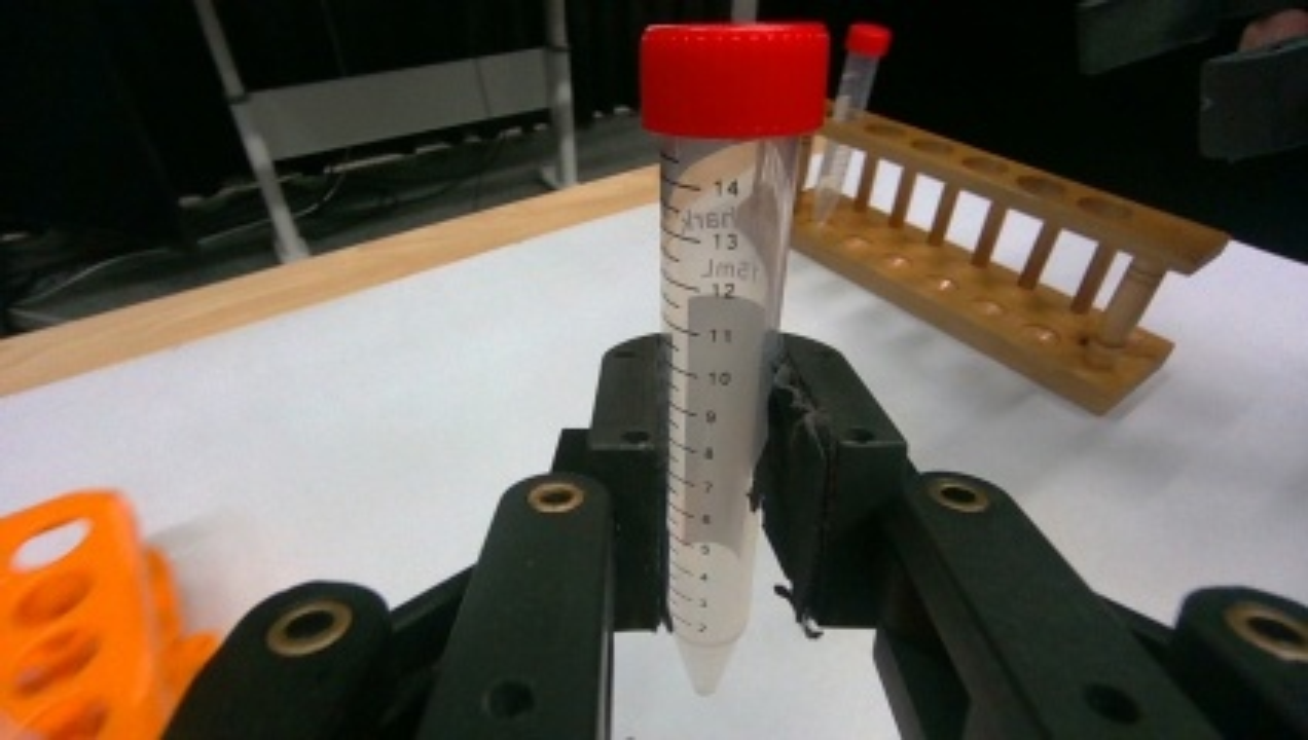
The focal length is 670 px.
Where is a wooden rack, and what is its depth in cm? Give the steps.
Pixel: (1078, 346)
Opposite edges: (969, 342), (1030, 167)
Apparent size = √((1030 - 969)² + (342 - 167)²) = 185 px
Real size ≈ 9.0 cm
Depth = focal length · real size / apparent size = 670 · 9.0 / 185 = 32.6 cm
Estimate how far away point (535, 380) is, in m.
0.332
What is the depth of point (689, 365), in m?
0.079
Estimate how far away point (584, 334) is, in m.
0.362
